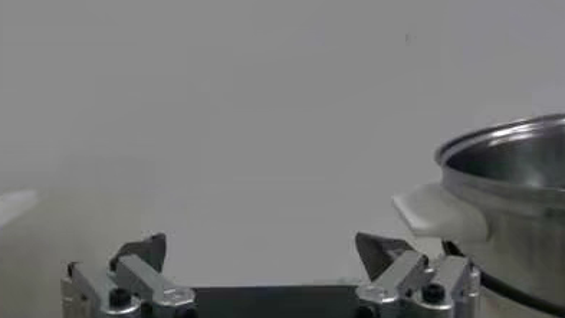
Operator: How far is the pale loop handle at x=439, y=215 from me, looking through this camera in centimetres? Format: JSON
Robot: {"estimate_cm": 32.0}
